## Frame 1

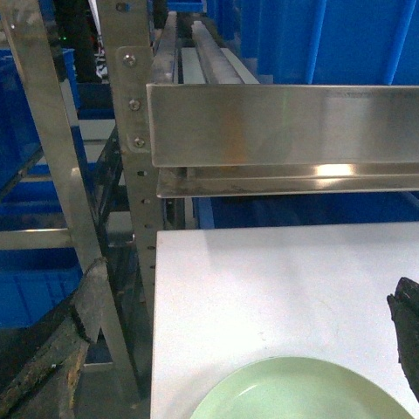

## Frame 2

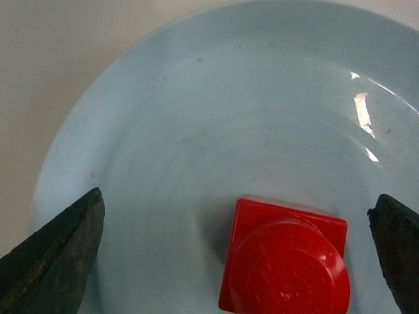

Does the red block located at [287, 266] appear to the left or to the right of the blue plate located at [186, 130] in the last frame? right
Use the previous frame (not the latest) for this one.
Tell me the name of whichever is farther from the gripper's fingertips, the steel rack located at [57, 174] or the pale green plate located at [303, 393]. steel rack
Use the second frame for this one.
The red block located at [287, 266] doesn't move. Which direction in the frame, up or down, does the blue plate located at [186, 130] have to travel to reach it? down
